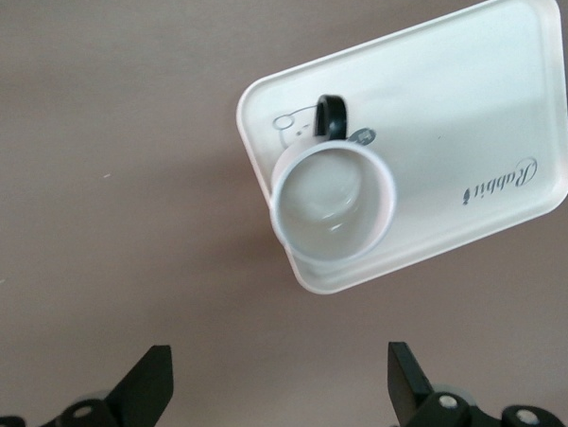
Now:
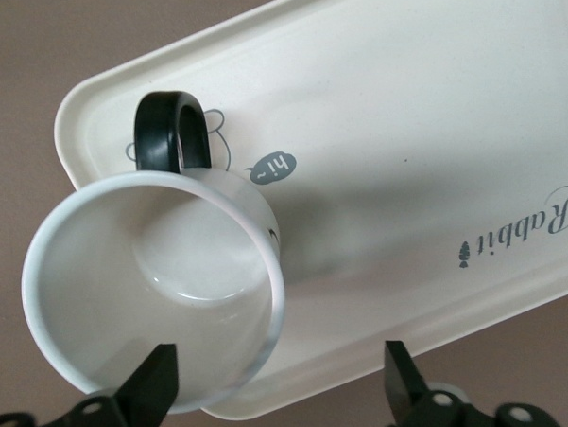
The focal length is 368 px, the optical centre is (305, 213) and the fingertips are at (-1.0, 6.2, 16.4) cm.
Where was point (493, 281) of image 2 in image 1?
[481, 213]
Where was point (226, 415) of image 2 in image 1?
[317, 289]
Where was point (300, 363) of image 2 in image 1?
[365, 259]
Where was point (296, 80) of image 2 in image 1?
[381, 85]
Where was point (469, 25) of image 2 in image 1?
[484, 57]
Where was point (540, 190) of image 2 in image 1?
[513, 159]
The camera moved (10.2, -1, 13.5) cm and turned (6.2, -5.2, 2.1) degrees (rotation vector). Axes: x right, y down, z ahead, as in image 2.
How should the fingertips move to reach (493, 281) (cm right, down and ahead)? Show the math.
Match in image 1: (481, 213)
Lens distortion: small
Corrected for the turn = (481, 213) rotated by (-6.2, 5.2, -2.1) degrees = (526, 247)
Shift in y = 247 - 281 = -34 px
Pixels from centre = 247 - 213 = 34 px
Depth = (focal length * move down - pixels from centre * move ahead) / shift = (368 * (-1) - 34 * 13.5) / (-34) = (-368 - 459) / (-34) = -827 / (-34) = 24.3 cm
Right of the camera ≈ 12.6 cm
Down from the camera ≈ 4.5 cm
Offset = (right, down, depth) - fingertips = (12.6, 4.5, 24.3) - (-1.0, 6.2, 16.4) = (13.6, -1.7, 7.9) cm
Would the fingertips close on that exact spot? no
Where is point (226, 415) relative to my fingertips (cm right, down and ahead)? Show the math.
Match in image 1: (317, 289)
Lens distortion: small
Corrected for the turn = (317, 289) rotated by (-6.2, 5.2, -2.1) degrees = (355, 331)
Shift in x = 355 - 226 = 129 px
Pixels from centre = 355 - 305 = 50 px
Depth = (focal length * move right - pixels from centre * move ahead) / shift = (368 * 10.2 - 50 * 13.5) / 129 = (3753.6 - 675) / 129 = 3078.6 / 129 = 23.9 cm
Right of the camera = (x - centre x) * depth / focal length = (226 - 305) * 23.9 / 368 = -5.1 cm
Down from the camera = (y - centre y) * depth / focal length = (415 - 213) * 23.9 / 368 = 13.1 cm
Offset = (right, down, depth) - fingertips = (-5.1, 13.1, 23.9) - (-1.0, 6.2, 16.4) = (-4.1, 6.9, 7.5) cm
Would the fingertips close on that exact spot? no
